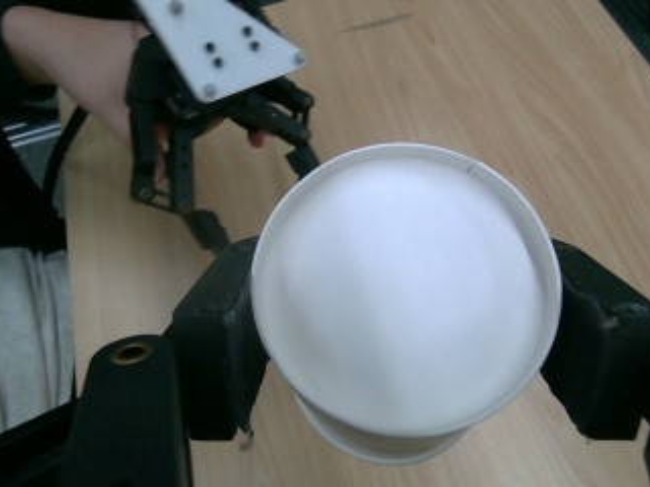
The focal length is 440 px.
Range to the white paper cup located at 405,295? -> 78 mm, roughly.
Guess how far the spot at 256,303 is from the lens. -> Depth: 78 mm.
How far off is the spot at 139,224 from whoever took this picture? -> That's 420 mm.
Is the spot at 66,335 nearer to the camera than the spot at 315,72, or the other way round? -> The spot at 66,335, it seems.
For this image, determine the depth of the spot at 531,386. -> It's roughly 323 mm from the lens.
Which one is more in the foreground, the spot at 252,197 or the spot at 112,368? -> Pretty sure it's the spot at 112,368.
